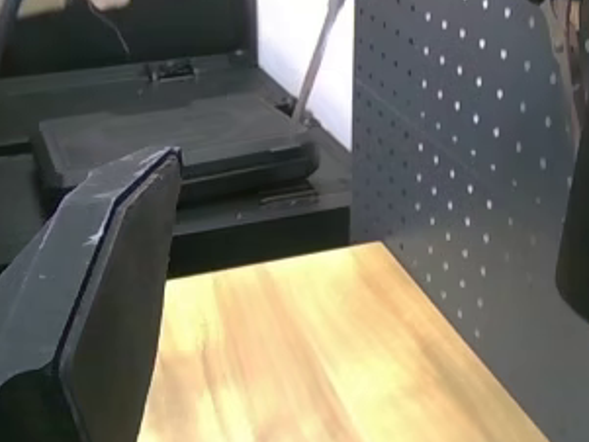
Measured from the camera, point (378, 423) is 46.8 cm away.
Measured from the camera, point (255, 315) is 56.6 cm away.
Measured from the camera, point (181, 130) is 100.3 cm away.
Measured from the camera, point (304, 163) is 97.1 cm away.
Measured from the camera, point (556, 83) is 38.2 cm away.
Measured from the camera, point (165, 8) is 137.7 cm away.
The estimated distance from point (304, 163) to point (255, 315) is 43.1 cm.
